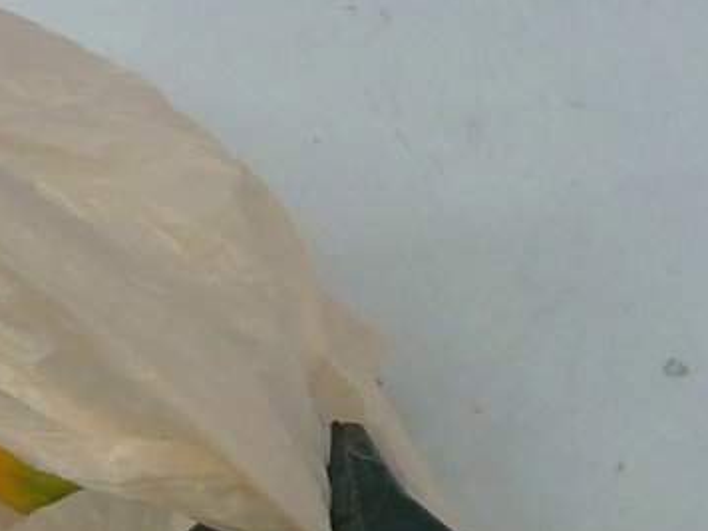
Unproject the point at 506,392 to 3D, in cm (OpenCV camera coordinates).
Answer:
(6.5, 5.4, 36.5)

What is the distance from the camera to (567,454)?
356mm

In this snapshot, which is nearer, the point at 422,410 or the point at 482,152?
the point at 422,410

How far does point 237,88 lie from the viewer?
0.420 meters

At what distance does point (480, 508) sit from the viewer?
1.122 feet

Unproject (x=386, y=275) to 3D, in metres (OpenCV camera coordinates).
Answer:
(0.014, 0.005, 0.384)

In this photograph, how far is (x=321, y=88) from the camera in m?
0.425

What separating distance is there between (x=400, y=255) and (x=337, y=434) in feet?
0.855

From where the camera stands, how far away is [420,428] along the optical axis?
1.160 feet

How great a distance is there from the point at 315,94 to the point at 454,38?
0.263 ft

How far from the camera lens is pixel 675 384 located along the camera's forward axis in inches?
14.73

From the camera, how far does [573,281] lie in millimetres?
392

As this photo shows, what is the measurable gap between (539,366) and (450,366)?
3.9 cm

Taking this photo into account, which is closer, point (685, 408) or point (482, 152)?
point (685, 408)

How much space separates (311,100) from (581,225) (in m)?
0.141

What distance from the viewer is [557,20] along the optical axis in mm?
458

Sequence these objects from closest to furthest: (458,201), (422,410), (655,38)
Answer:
1. (422,410)
2. (458,201)
3. (655,38)

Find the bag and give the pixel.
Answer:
(104, 356)
